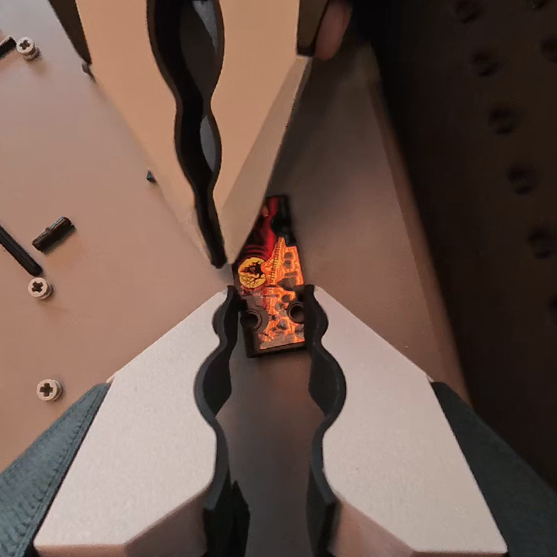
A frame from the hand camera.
what is distance of point column 152, row 390 to the camera
Answer in a sentence. The distance between the lens and point column 152, row 390 is 89 millimetres.
What's the distance to point column 158, row 427 from the camera position? Answer in a sentence. From where the picture was taken, point column 158, row 427 is about 79 millimetres away.
If you measured from the camera, would point column 129, row 239 or point column 260, row 22 be closer? Answer in a sentence. Of point column 129, row 239 and point column 260, row 22, nearest the camera position is point column 260, row 22.
Tell me the distance from the viewpoint to point column 312, row 11. Answer in a sentence. The camera sees point column 312, row 11 at a depth of 113 millimetres.
Depth reading at point column 271, row 61? Answer in a sentence. Point column 271, row 61 lies at roughly 118 millimetres from the camera.
So how far is point column 312, row 11 from point column 129, row 239? Answer in a sentence. The straight-line distance between point column 312, row 11 and point column 129, row 239 is 99 millimetres.
What's the range from the camera to point column 248, row 318? Answer in a sentence. The distance from the camera to point column 248, row 318 is 153 millimetres.
